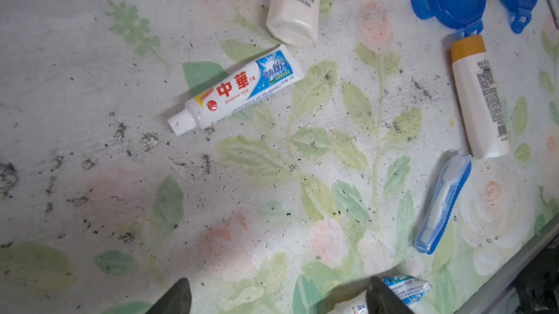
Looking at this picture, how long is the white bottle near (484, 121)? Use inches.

4.6

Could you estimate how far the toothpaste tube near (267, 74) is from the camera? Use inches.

6.2

